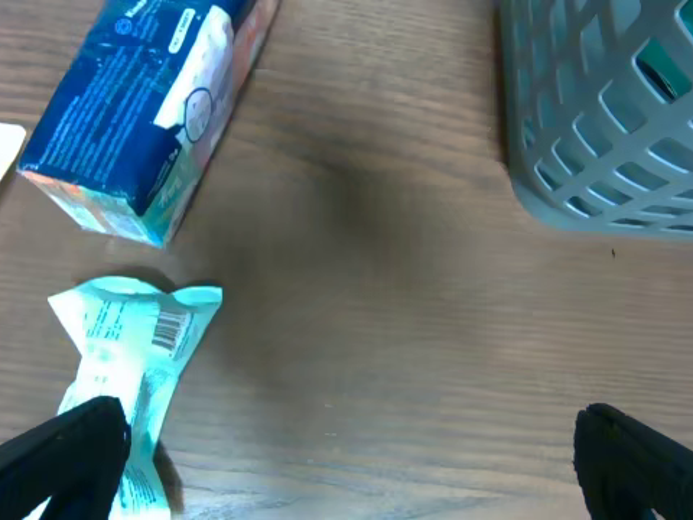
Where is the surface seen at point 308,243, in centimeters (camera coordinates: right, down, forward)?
(-2.3, -1.0, 28.0)

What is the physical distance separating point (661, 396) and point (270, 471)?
0.237m

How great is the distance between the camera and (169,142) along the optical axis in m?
0.215

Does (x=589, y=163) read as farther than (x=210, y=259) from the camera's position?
No

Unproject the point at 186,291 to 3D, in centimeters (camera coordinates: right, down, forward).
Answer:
(-8.4, 1.6, 24.6)

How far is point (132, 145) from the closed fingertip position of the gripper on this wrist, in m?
0.166

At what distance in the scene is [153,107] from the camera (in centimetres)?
21.1

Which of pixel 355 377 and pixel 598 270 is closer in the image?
pixel 355 377

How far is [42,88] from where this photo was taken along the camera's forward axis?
28.5 centimetres

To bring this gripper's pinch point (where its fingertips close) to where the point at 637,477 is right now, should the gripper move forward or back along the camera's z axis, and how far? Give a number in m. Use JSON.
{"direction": "back", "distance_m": 0.022}

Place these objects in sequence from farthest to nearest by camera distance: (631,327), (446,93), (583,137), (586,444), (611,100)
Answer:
(446,93), (631,327), (583,137), (611,100), (586,444)

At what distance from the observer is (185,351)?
23.3cm

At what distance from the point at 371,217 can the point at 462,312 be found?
80 millimetres

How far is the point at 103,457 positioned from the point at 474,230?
9.81 inches

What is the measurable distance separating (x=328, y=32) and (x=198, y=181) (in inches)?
5.50

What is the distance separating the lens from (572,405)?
0.895 ft

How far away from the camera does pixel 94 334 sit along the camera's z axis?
21.1 centimetres

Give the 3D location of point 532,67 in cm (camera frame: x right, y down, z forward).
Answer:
(10.2, -10.6, 25.5)

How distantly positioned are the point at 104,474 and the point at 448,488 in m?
0.209

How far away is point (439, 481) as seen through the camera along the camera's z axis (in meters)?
0.252

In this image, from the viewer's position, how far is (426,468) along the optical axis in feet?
0.832

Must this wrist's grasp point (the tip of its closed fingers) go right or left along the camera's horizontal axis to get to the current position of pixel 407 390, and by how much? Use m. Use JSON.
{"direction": "right", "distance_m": 0.035}

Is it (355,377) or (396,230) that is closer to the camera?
(355,377)

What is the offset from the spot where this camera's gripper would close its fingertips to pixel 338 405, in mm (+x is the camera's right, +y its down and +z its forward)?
(-4, 46, 162)

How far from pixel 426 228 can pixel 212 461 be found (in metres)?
0.178

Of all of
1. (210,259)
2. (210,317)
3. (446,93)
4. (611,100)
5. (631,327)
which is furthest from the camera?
(446,93)

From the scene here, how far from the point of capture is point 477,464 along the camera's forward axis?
25.7 centimetres
